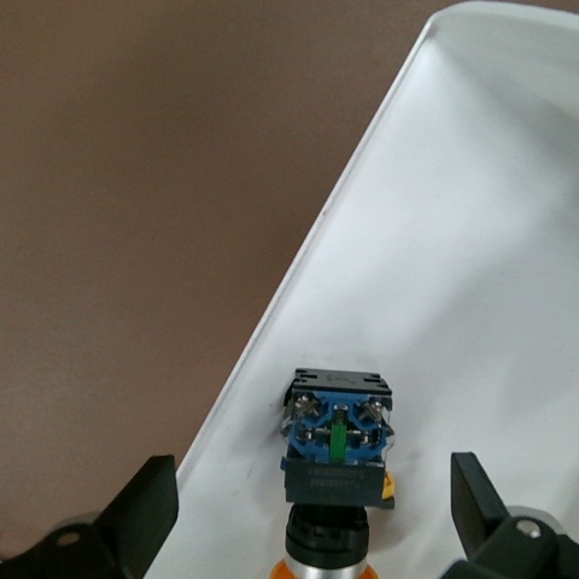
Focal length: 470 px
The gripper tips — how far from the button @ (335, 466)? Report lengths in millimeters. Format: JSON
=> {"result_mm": 13}
